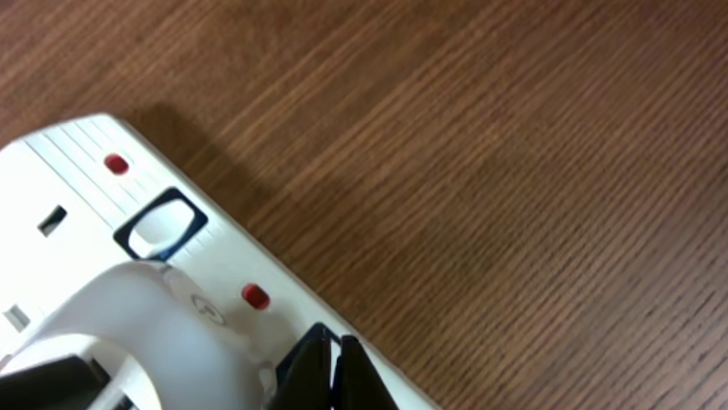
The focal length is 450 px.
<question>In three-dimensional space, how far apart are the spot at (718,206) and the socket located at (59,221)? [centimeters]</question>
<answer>18.3 cm.</answer>
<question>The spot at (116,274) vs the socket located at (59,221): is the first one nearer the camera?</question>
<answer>Yep.</answer>
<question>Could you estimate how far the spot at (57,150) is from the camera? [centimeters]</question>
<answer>12.1 cm.</answer>
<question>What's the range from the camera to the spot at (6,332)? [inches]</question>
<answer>4.4 in.</answer>
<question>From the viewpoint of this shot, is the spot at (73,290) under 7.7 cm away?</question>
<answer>Nope.</answer>
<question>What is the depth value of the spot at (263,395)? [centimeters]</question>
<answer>9.2 cm.</answer>
